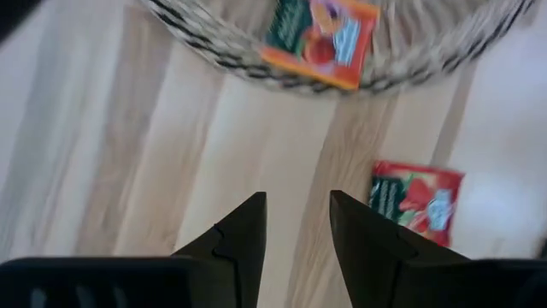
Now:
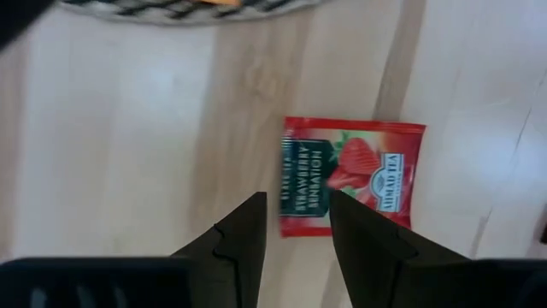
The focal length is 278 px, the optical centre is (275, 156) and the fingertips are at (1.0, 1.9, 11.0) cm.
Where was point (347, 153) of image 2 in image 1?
[412, 187]
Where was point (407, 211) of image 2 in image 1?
[447, 229]
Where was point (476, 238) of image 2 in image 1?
[493, 251]
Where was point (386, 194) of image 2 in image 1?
[437, 217]
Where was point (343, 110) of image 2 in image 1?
[411, 159]
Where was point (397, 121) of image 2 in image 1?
[446, 169]
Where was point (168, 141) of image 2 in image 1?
[298, 169]
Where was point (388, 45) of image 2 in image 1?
[442, 121]
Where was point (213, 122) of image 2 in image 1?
[328, 159]
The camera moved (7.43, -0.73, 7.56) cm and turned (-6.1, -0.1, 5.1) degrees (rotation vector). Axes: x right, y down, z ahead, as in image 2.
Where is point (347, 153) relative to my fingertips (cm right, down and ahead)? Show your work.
Same point in image 1: (412, 187)
Lens distortion: small
With the camera's turn undone = (412, 187) rotated by (6.1, 0.1, -5.1) degrees = (413, 145)
Parallax in x = 413 − 347 = 66 px
Pixels from centre = 413 − 275 = 138 px
Depth = (focal length × move right − pixels from centre × move ahead) ÷ parallax = (278 × 7.43 − 138 × 7.56) ÷ 66 = (2065.54 − 1043.28) ÷ 66 = 1022.26 ÷ 66 = 15.5 cm
Right of the camera = (x − centre x) × depth ÷ focal length = (347 − 275) × 15.5 ÷ 278 = 4.0 cm
Down from the camera = (y − centre y) × depth ÷ focal length = (153 − 156) × 15.5 ÷ 278 = -0.2 cm
Offset = (right, down, depth) − fingertips = (4.0, -0.2, 15.5) − (1.0, 1.9, 11.0) = (3.0, -2.1, 4.5) cm
Would closing now pinch that exact spot? no
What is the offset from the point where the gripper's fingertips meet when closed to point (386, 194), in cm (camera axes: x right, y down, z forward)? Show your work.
Same point in image 1: (437, 217)
Lens distortion: small
With the camera's turn undone = (437, 217) rotated by (6.1, 0.1, -5.1) degrees = (439, 172)
Parallax in x = 439 − 386 = 53 px
Pixels from centre = 439 − 275 = 164 px
Depth = (focal length × move right − pixels from centre × move ahead) ÷ parallax = (278 × 7.43 − 164 × 7.56) ÷ 53 = (2065.54 − 1239.84) ÷ 53 = 825.7 ÷ 53 = 15.6 cm
Right of the camera = (x − centre x) × depth ÷ focal length = (386 − 275) × 15.6 ÷ 278 = 6.2 cm
Down from the camera = (y − centre y) × depth ÷ focal length = (194 − 156) × 15.6 ÷ 278 = 2.1 cm
Offset = (right, down, depth) − fingertips = (6.2, 2.1, 15.6) − (1.0, 1.9, 11.0) = (5.2, 0.2, 4.6) cm
Would closing now pinch that exact spot? no
